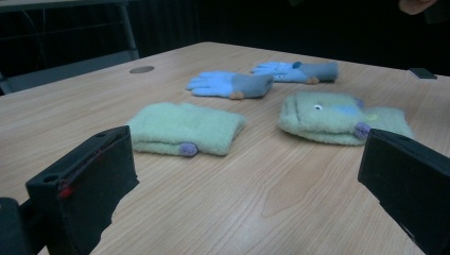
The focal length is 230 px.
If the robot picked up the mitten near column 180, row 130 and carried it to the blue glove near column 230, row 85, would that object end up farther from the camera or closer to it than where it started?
Farther
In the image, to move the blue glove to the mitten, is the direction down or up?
Down
